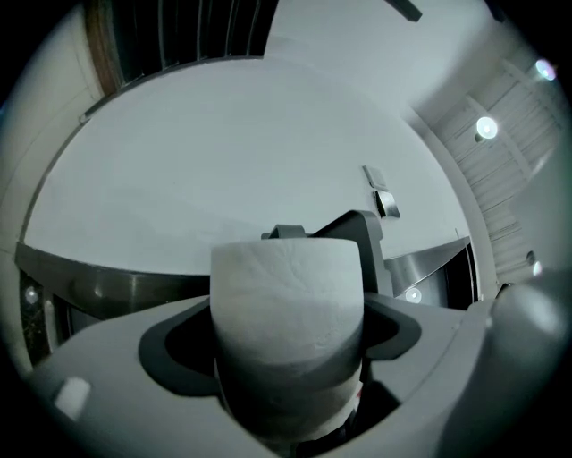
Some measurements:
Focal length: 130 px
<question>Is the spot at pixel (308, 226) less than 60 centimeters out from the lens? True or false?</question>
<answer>true</answer>
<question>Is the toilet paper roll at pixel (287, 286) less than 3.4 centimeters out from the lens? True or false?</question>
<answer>false</answer>
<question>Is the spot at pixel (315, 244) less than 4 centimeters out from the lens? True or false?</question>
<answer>false</answer>
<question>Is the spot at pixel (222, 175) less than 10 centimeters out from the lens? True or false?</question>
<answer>false</answer>
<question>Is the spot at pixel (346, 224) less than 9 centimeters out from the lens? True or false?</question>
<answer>false</answer>
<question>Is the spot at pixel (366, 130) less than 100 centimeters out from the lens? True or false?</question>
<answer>true</answer>
